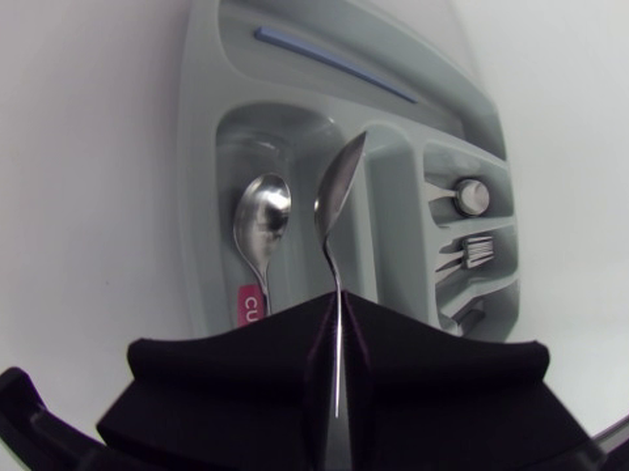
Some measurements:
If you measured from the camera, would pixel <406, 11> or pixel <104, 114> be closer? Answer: That's pixel <104, 114>.
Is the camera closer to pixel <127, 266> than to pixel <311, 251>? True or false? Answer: True
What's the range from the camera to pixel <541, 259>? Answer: About 48 cm from the camera.
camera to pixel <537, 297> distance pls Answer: It's 50 cm away.
